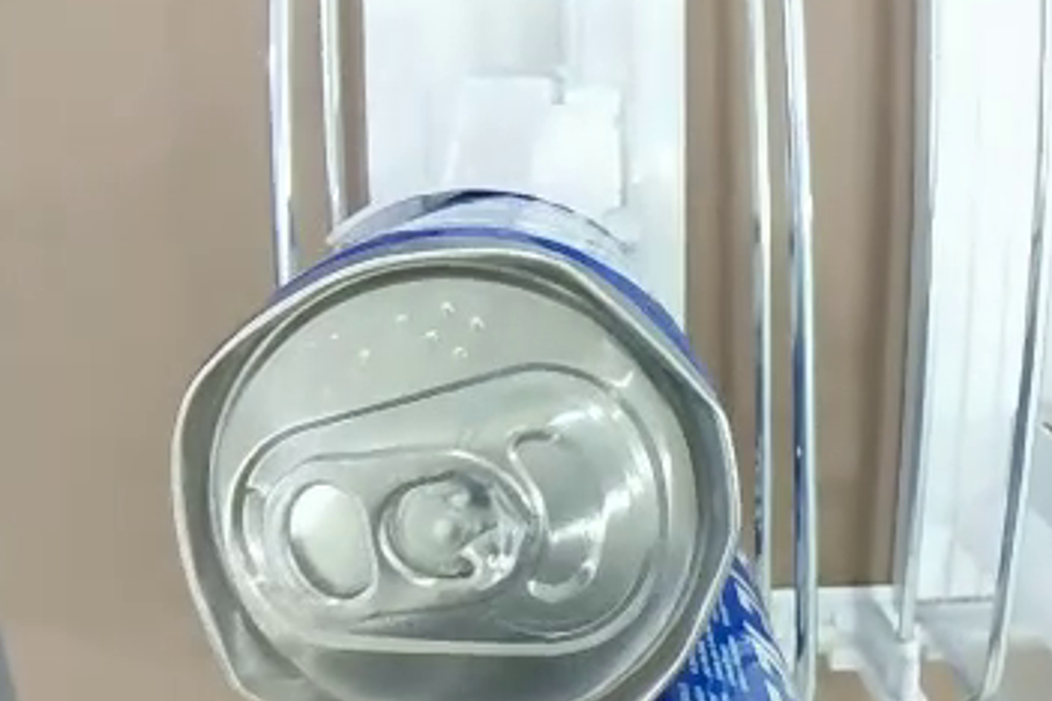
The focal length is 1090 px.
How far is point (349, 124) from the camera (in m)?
0.21
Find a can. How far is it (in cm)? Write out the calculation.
Position in the image: (457, 483)
Edge pixels: (175, 479), (735, 479)
Size in pixels = 735 - 175 = 560 px
Physical size ≈ 5.1 cm
Distance = focal length * physical size / size in pixels = 1090 * 5.1 / 560 = 9.9 cm
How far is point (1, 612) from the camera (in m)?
0.25
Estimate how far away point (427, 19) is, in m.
0.20
